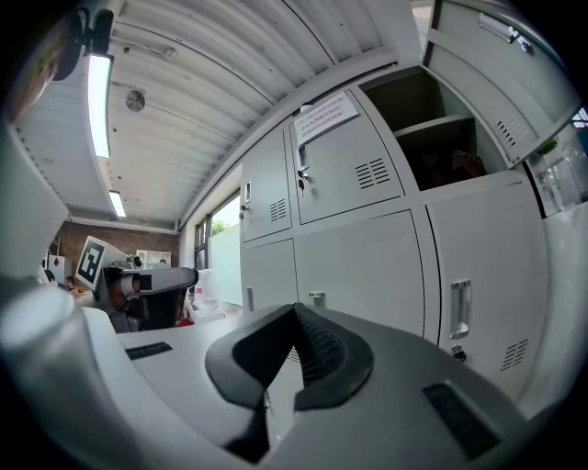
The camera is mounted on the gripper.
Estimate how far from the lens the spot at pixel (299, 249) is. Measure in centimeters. Roughly 37.2 cm from the viewpoint.
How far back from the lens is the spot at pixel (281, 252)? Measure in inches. 16.2 in.
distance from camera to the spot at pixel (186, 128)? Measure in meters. Its depth is about 1.152 m.
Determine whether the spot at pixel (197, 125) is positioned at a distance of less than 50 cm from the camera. no
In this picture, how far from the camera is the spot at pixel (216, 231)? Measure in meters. Roughly 2.679 m.
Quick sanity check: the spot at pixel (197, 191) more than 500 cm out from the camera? no
